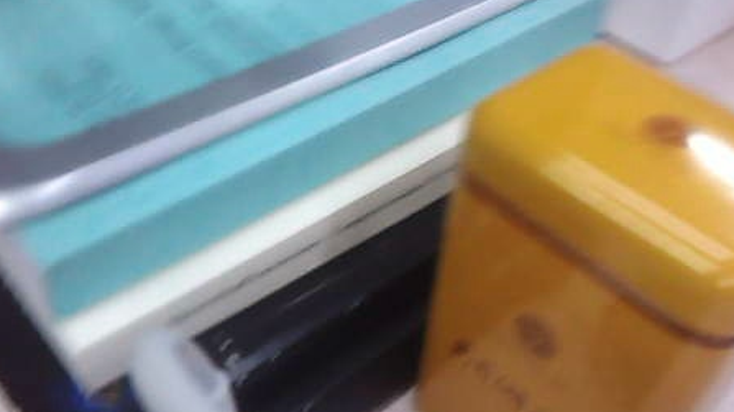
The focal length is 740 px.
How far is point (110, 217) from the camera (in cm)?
20.4
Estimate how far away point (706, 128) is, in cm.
18.1
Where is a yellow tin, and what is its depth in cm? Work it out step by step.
Position in the image: (628, 220)
Endpoints: (461, 177), (719, 372)
Size in the image = √((719 − 461)² + (372 − 177)²) = 323 px
True size ≈ 7.6 cm
Depth = focal length × true size ÷ size in the image = 740 × 7.6 ÷ 323 = 17.4 cm
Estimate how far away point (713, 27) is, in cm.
45.8
